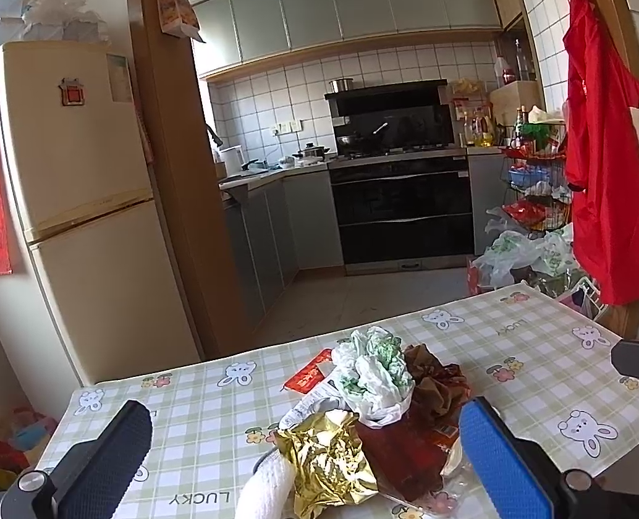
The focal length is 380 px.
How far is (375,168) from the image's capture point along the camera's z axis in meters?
2.379

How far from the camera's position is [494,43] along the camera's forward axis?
2352 millimetres

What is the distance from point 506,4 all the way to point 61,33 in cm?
242.3

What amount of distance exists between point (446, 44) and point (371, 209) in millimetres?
1484

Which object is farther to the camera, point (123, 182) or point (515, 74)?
point (515, 74)

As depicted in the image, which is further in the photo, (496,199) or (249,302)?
(496,199)

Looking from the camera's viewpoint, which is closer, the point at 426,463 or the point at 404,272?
the point at 426,463

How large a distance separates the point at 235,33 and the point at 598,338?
2.857 metres

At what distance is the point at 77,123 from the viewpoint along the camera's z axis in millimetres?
786

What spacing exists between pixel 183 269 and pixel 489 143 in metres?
2.034

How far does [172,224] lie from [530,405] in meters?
1.114

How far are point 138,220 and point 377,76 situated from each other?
91.35 inches

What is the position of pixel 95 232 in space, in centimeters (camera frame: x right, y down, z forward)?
(-56.7, -8.0, 84.8)

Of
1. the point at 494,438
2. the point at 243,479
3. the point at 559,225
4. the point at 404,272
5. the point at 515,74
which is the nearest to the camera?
the point at 494,438

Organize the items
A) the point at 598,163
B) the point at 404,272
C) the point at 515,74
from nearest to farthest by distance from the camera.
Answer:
the point at 598,163 → the point at 515,74 → the point at 404,272

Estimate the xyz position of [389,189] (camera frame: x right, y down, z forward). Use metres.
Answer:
(0.454, -0.453, 2.411)

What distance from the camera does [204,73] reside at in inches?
101.93

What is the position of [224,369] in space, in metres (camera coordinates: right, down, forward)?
(-0.206, 0.237, 0.786)

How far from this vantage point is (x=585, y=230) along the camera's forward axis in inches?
42.85

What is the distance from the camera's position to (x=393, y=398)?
461 mm

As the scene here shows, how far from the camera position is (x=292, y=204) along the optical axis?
2548 mm

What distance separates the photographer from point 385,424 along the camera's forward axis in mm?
440

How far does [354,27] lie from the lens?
7.539 feet
